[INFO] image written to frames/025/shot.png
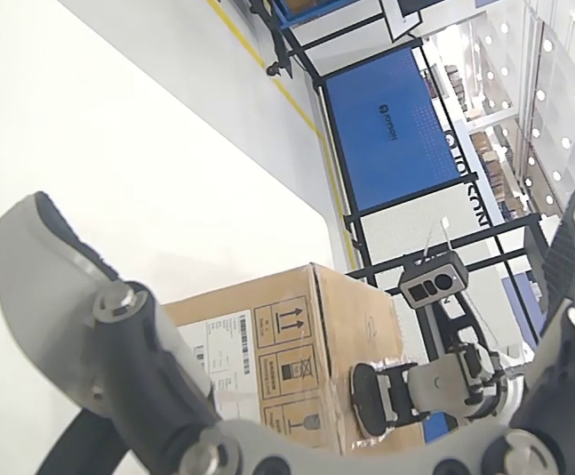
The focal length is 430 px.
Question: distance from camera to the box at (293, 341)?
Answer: Its depth is about 1.2 ft.

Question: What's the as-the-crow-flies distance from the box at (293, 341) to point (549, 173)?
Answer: I get 19.5 ft.

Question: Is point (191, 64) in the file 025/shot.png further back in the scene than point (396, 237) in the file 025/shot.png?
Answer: no

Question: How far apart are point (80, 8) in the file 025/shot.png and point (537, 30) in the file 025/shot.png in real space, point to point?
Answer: I'd say 16.2 ft.

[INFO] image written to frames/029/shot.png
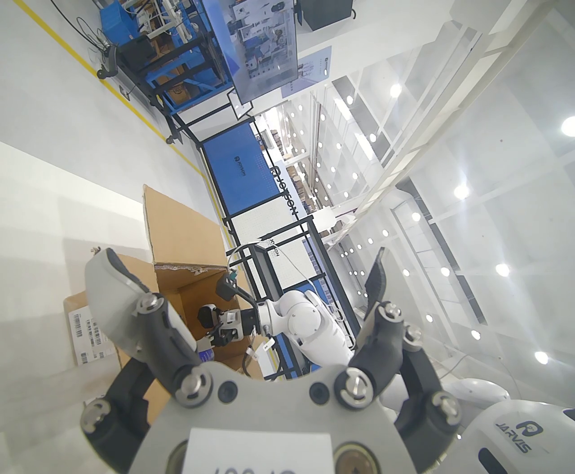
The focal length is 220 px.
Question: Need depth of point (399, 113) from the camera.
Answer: Estimated at 13.8 ft.

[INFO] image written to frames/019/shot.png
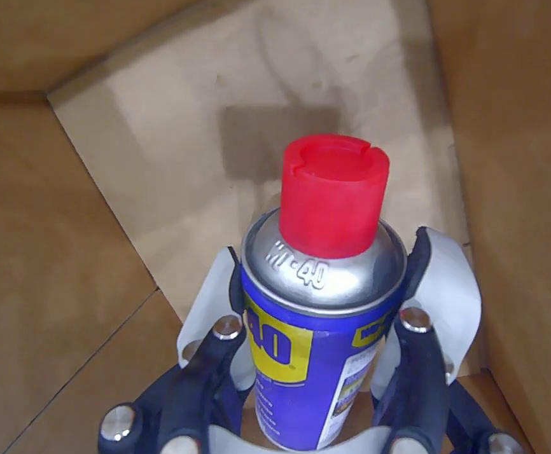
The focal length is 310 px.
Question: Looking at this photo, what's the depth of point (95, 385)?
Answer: I'd say 0.5 ft.

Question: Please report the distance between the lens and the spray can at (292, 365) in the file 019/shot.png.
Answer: Roughly 0.3 ft.

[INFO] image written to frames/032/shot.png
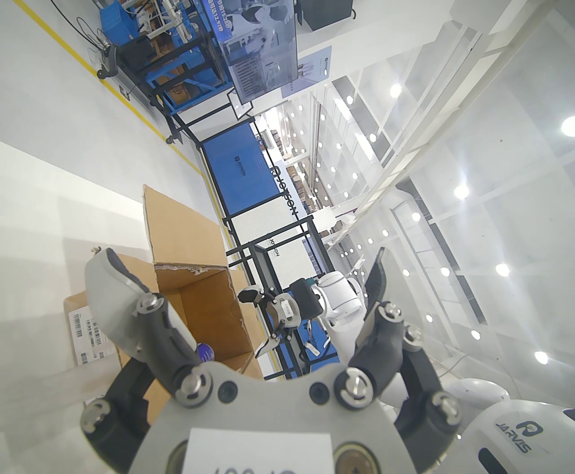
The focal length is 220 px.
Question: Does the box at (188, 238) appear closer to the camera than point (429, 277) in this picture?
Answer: yes

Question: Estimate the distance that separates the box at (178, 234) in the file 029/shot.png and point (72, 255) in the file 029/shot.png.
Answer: The distance is about 0.6 ft.

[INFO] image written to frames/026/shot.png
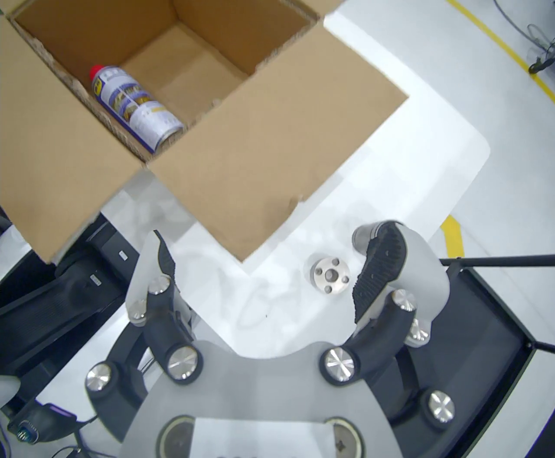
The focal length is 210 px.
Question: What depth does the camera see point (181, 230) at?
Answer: Roughly 1.1 ft from the viewpoint.

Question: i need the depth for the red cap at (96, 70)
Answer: 1.0 ft.

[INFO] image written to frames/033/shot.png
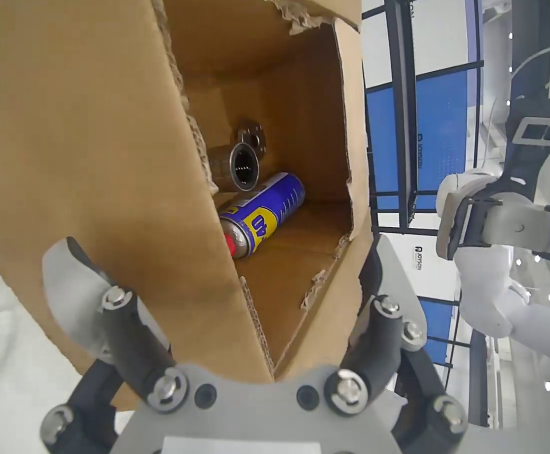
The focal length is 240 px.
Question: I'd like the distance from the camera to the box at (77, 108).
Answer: It's about 0.3 ft away.

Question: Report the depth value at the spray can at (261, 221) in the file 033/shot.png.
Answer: The depth is 1.0 ft.

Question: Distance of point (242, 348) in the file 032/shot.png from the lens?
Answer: 1.8 ft from the camera.

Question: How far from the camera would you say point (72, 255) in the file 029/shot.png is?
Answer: Point (72, 255) in the file 029/shot.png sits about 1.1 ft away.

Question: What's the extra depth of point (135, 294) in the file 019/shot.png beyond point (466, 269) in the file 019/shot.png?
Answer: Depth difference is 0.4 ft.

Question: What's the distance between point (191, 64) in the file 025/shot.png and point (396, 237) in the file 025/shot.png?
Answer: Just about 6.9 ft.

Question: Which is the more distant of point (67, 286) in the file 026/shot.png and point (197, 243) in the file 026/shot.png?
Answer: Point (67, 286) in the file 026/shot.png.

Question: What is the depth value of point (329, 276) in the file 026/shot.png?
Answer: I'd estimate 1.0 ft.

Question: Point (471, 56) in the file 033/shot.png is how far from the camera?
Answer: 6.8 ft from the camera.

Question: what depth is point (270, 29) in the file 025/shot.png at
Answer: Approximately 10.0 ft.

